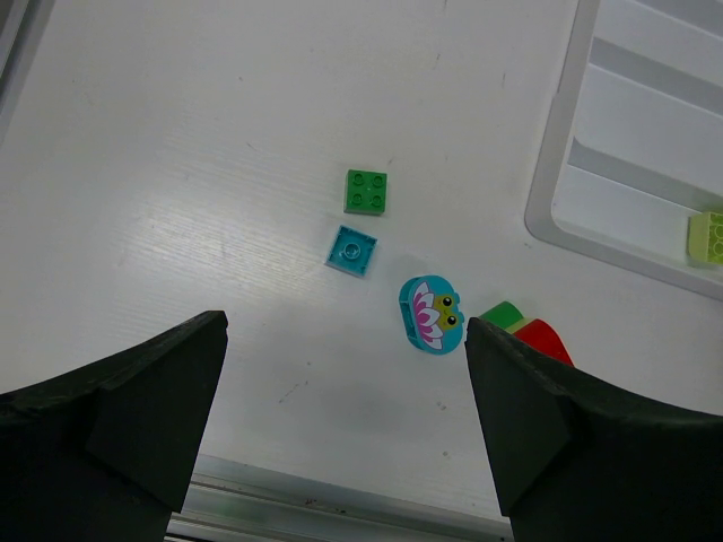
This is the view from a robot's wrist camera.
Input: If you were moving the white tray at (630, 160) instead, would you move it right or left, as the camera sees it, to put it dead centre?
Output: Left
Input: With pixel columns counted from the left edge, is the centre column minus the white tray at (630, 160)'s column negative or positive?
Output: Negative
